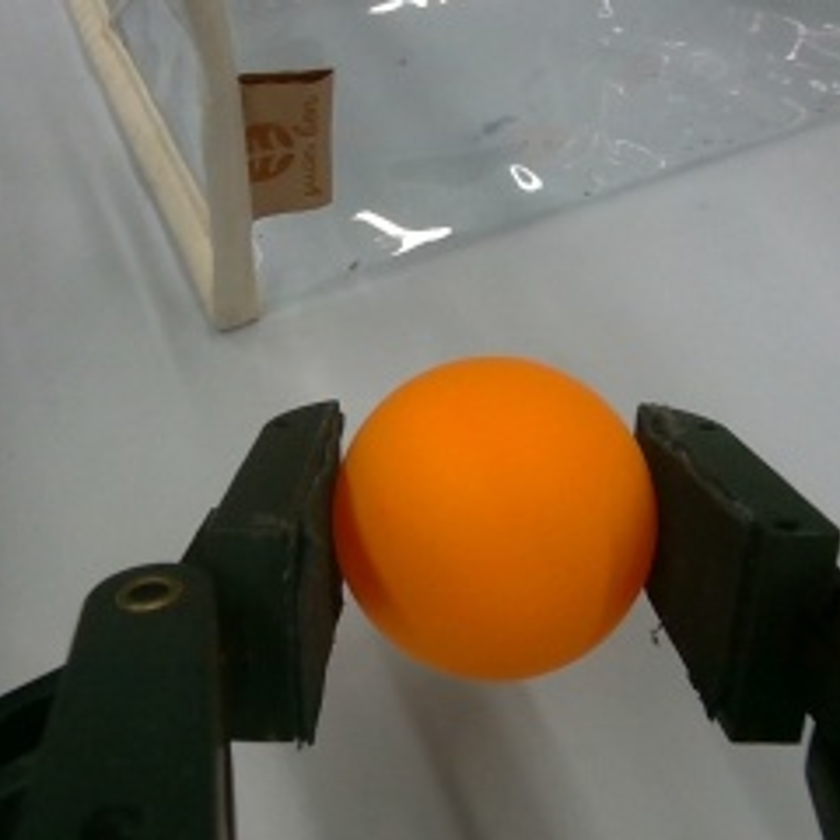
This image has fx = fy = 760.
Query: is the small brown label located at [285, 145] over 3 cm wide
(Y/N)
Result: N
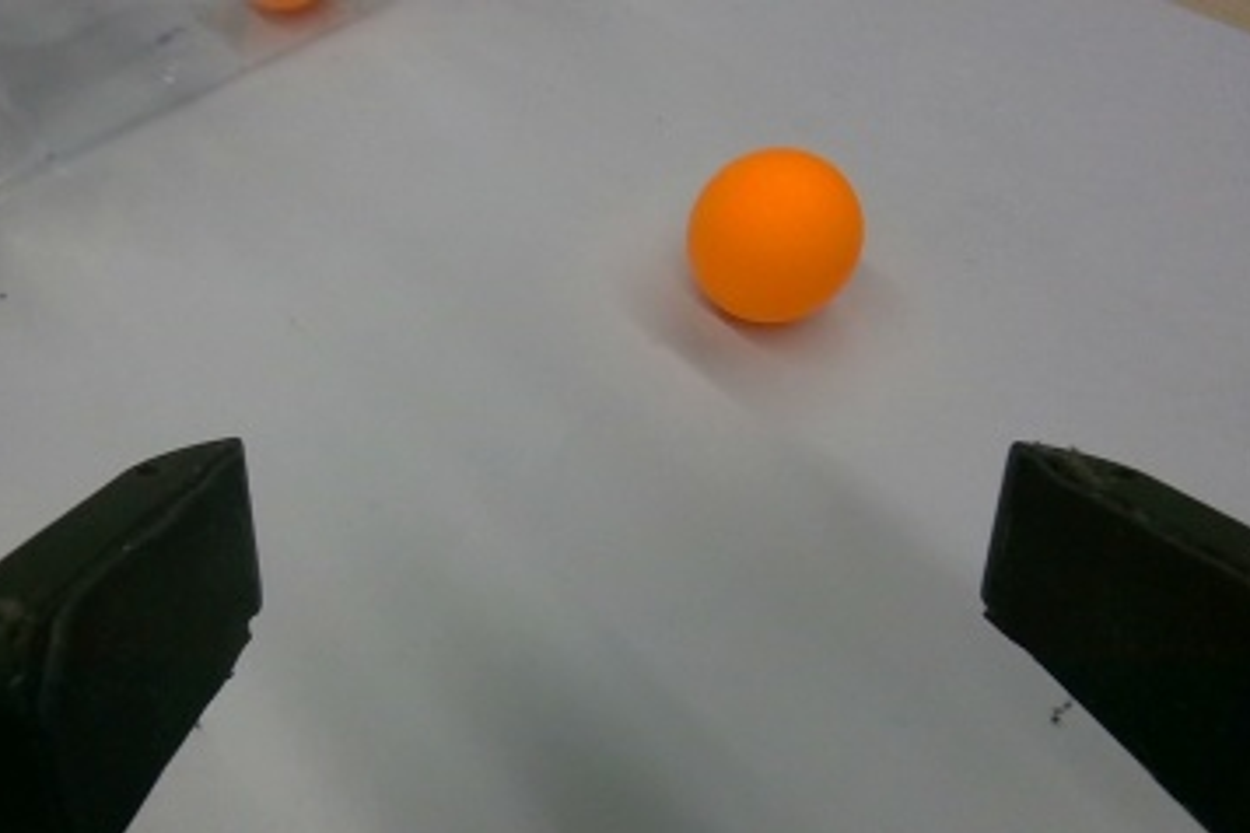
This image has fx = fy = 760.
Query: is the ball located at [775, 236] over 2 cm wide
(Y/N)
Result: Y
